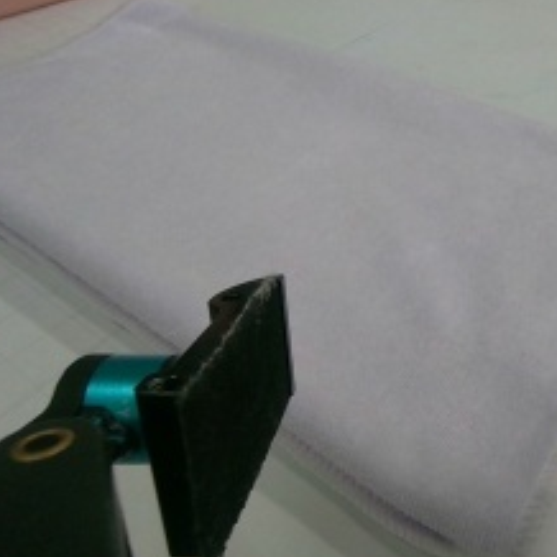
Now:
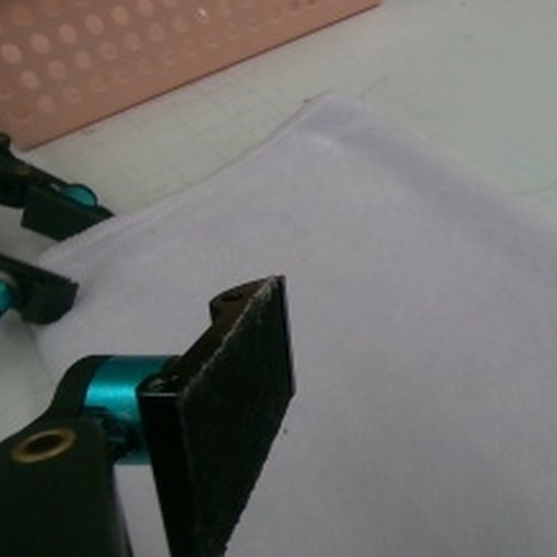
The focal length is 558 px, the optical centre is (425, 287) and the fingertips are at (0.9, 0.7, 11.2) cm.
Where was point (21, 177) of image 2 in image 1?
out of view
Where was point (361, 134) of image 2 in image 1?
[177, 22]
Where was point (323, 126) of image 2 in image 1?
[143, 17]
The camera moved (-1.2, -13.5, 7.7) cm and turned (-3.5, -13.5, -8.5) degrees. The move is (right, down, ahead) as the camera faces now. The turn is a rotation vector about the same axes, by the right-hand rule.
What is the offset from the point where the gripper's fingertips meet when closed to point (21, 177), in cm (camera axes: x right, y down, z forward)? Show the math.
Match in image 1: out of view, so can't triangulate
Depth by eye ≈ 24.5 cm
Right of the camera ≈ -18.0 cm
Down from the camera ≈ -4.9 cm
From the fingertips = (right, down, depth) − fingertips = (-18.0, -4.9, 24.5) − (0.9, 0.7, 11.2) = (-18.9, -5.6, 13.3) cm
Is that point where the fingertips would close? no
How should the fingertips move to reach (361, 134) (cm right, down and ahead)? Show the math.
Match in image 1: (177, 22)
Lens distortion: small
With the camera's turn undone = (177, 22) rotated by (3.5, 13.5, 8.5) degrees = (358, -26)
Shift in y = -26 − 134 = -160 px
Pixels from centre = -26 − 287 = -313 px
Depth = (focal length × move down − pixels from centre × move ahead) ÷ shift = (558 × (-13.5) − (-313) × 7.7) ÷ (-160) = (-7533 − (-2410.1)) ÷ (-160) = -5122.9 ÷ (-160) = 32.0 cm
Right of the camera = (x − centre x) × depth ÷ focal length = (361 − 425) × 32.0 ÷ 558 = -3.7 cm
Down from the camera = (y − centre y) × depth ÷ focal length = (134 − 287) × 32.0 ÷ 558 = -8.8 cm
From the fingertips = (right, down, depth) − fingertips = (-3.7, -8.8, 32.0) − (0.9, 0.7, 11.2) = (-4.6, -9.5, 20.8) cm
Is that point where the fingertips would close? no
